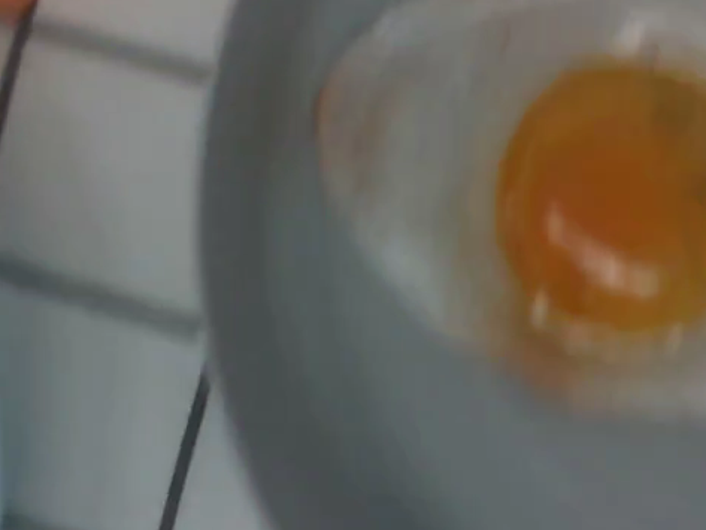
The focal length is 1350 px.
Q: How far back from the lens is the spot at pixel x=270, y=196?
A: Around 0.23 meters.
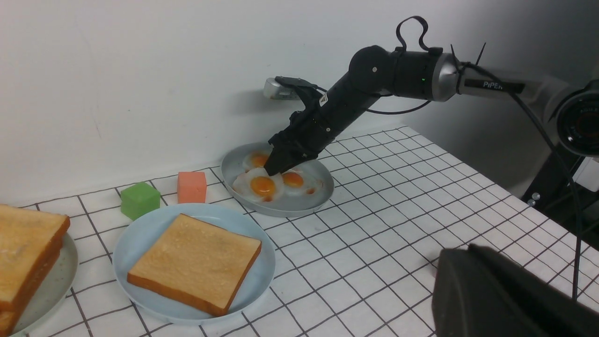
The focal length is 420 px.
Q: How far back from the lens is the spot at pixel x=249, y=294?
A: Around 0.50 meters.
